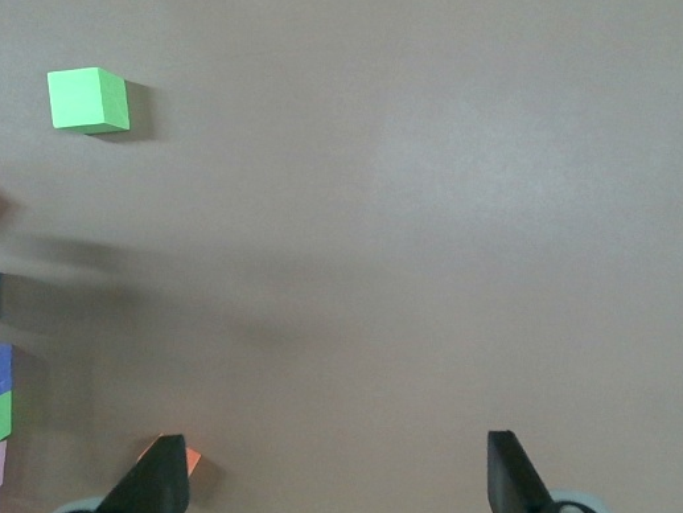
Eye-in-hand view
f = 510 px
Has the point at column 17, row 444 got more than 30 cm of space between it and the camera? yes
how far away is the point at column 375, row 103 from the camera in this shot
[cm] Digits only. 60.3
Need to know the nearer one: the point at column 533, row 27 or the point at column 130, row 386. point at column 533, row 27
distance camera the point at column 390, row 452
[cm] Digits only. 64.7
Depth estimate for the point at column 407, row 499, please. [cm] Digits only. 65.1
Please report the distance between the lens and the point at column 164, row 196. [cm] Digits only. 64.2
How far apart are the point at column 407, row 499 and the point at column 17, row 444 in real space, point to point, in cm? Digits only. 51.8
